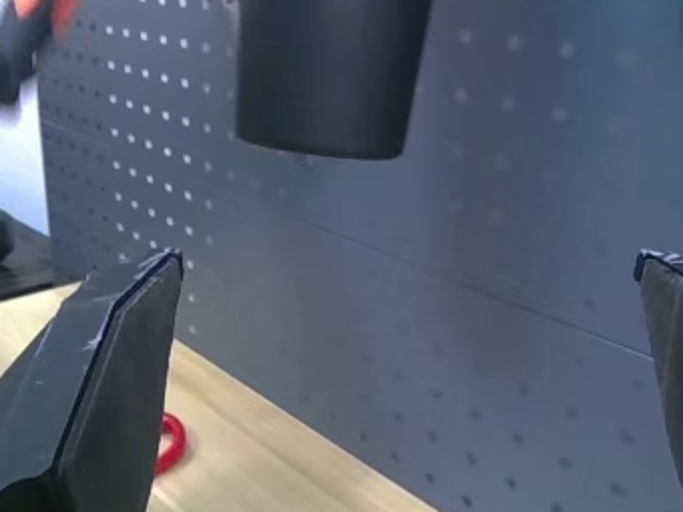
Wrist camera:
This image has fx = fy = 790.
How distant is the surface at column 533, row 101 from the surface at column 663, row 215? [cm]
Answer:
6.8 cm
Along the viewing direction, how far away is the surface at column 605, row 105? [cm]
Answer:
29.0 cm
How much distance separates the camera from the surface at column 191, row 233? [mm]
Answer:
521 mm
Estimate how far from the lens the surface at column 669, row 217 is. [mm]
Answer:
281 mm
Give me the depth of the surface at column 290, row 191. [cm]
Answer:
43.6 cm
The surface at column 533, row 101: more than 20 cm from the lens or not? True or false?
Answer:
true
